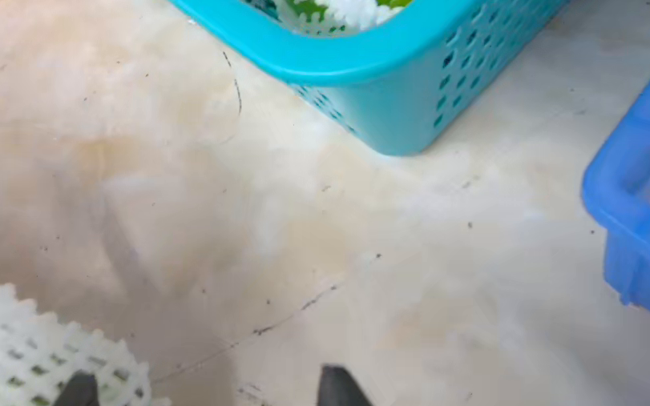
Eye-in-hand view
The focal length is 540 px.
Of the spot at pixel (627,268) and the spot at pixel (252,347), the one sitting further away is the spot at pixel (252,347).
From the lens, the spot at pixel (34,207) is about 28 cm away.
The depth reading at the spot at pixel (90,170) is 29 cm.
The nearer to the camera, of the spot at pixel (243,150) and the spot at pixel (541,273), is the spot at pixel (541,273).
